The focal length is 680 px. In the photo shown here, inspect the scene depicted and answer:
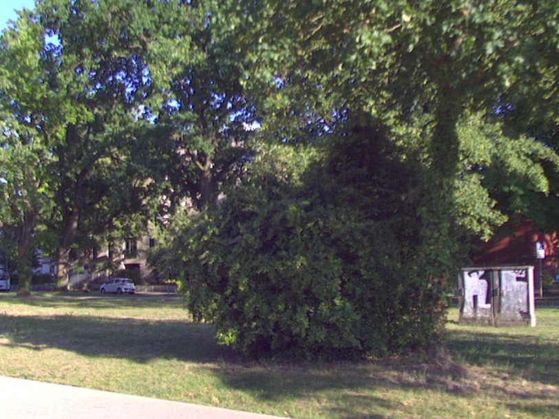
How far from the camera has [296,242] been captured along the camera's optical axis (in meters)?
8.78

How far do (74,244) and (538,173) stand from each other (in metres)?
37.3

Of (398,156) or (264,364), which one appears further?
(398,156)

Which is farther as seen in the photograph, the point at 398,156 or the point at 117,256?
the point at 117,256

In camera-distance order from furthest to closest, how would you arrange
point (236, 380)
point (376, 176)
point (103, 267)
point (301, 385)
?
point (103, 267) → point (376, 176) → point (236, 380) → point (301, 385)

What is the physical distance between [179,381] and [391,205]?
12.8 ft

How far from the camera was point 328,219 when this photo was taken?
28.9ft

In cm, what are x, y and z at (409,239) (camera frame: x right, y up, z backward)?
(190, -45, -1040)

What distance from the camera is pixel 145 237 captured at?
7090 centimetres

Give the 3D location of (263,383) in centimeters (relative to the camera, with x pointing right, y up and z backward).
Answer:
(-19, -200, -794)

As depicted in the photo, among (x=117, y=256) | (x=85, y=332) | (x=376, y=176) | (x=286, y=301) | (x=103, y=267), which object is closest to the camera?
(x=286, y=301)

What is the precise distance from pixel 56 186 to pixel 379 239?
4254cm

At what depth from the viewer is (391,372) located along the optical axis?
7.97 metres

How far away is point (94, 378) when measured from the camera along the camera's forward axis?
9.09m

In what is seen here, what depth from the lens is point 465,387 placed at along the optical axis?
731 cm

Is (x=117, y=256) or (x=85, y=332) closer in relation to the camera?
(x=85, y=332)

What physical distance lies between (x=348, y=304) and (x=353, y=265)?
499 millimetres

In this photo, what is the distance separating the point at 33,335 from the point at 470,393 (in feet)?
32.6

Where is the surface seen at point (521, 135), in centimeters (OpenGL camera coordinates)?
(214, 62, -642)

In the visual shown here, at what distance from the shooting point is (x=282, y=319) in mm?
8945

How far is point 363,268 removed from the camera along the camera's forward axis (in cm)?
876

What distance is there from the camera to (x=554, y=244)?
93.7 feet

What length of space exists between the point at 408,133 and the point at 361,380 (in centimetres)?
455
